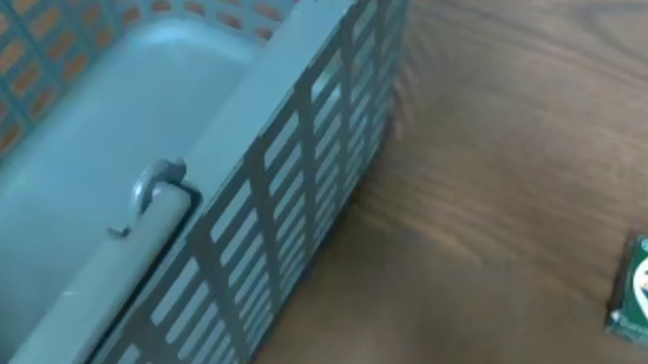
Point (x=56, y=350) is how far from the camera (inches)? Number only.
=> 6.7
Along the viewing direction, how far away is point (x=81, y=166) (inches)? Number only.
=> 19.7
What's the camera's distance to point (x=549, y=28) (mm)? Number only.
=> 573
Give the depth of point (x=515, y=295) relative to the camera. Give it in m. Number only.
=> 0.454
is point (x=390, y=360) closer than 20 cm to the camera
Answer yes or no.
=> No.
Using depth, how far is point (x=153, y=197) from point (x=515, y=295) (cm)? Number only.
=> 32.0
